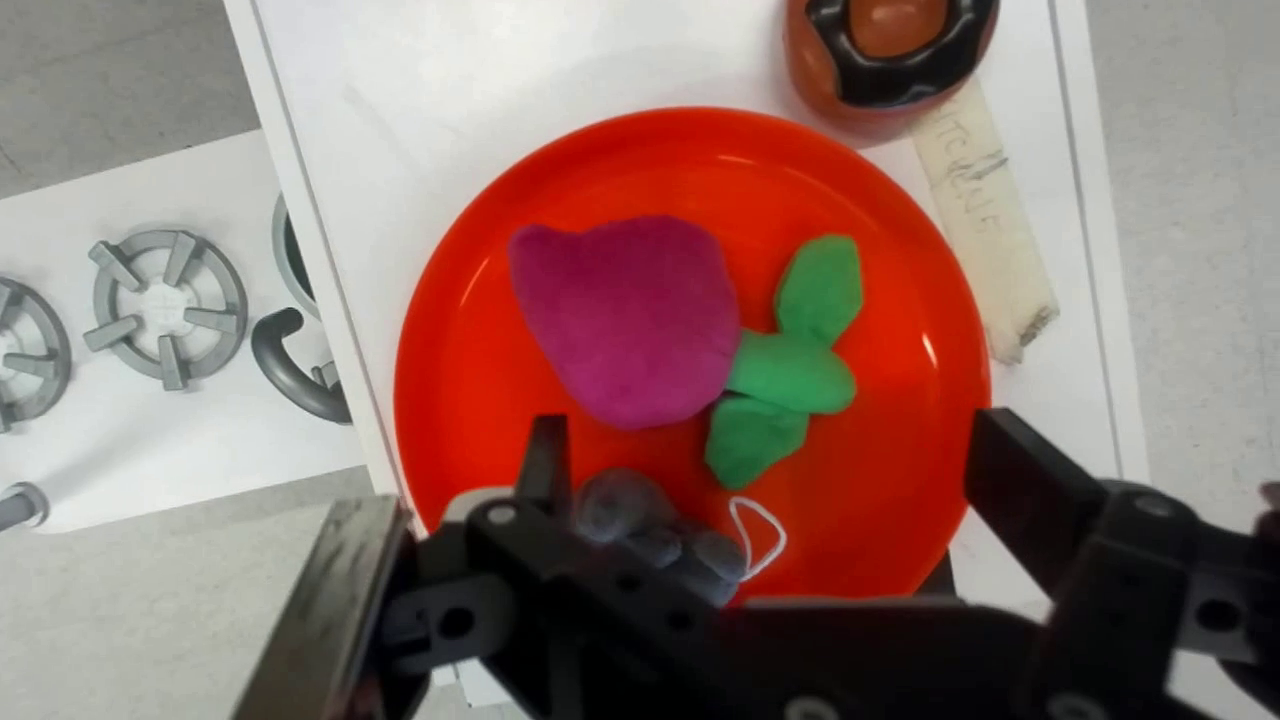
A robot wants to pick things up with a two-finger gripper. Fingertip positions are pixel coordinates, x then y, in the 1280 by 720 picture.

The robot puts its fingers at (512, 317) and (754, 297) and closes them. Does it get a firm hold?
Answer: Yes

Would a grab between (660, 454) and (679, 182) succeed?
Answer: Yes

